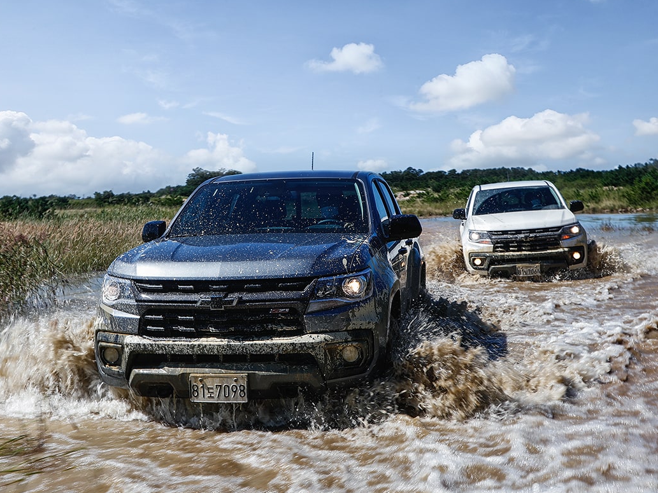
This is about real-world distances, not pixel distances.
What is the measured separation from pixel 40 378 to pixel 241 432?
1764 millimetres

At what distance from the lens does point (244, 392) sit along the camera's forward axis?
147 inches

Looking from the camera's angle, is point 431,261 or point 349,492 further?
point 431,261

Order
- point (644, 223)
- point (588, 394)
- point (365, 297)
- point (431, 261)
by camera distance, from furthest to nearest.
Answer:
point (644, 223) → point (431, 261) → point (588, 394) → point (365, 297)

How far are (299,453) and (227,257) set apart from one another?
1.22 m

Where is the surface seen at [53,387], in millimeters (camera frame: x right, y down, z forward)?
(-2039, 1048, 4812)

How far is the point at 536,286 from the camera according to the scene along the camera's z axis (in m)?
10.0

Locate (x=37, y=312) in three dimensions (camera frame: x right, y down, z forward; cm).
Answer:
(-372, 85, 830)

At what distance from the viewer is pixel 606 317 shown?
753 cm

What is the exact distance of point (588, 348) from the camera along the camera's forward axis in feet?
19.7

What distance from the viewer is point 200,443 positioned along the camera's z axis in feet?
13.1

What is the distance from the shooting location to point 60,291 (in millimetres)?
9658

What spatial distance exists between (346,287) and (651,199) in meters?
31.5

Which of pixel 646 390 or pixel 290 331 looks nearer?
pixel 290 331

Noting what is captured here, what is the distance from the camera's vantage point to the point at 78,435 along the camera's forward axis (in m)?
4.18

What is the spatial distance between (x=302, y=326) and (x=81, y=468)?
4.76ft

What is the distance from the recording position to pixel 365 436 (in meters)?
3.98

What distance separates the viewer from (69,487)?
3319mm

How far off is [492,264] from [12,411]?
24.6ft

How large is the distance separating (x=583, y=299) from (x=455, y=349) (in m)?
4.84

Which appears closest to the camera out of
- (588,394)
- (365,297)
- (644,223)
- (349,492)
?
(349,492)

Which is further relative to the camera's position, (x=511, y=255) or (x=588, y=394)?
(x=511, y=255)

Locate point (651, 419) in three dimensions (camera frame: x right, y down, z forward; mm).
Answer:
(2070, 1110, 4137)
